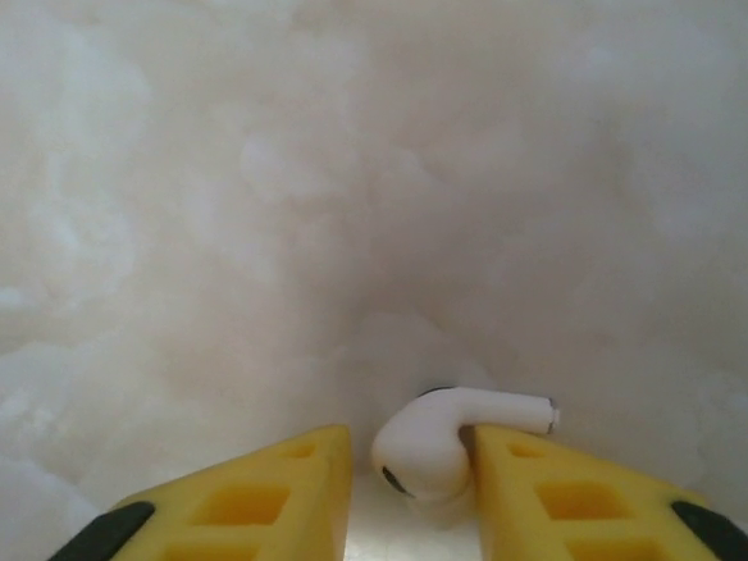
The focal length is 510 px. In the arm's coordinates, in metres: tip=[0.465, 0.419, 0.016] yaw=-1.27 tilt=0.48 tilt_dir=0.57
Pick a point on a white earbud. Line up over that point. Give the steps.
White earbud: pixel (419, 452)
Spot straight below the gripper: (413, 449)
Offset right in the picture ≈ 0.002 m
Offset up in the picture ≈ 0.003 m
Picture right, in the arm's axes = (cos(yaw), sin(yaw)) = (cos(-1.27), sin(-1.27)) = (0.296, -0.955)
Picture up, in the arm's axes = (-sin(yaw), cos(yaw)) = (0.955, 0.296)
Move = offset right * picture right + offset up * picture up = 0.002 * (0.296, -0.955) + 0.003 * (0.955, 0.296) = (0.003, -0.001) m
Target = tip + move = (0.465, 0.419) + (0.003, -0.001) = (0.468, 0.418) m
Distance to move = sqrt(0.003^2 + (-0.001)^2) = 0.003 m
Lined up already (within 0.02 m)? 0.003 < 0.02, so yes
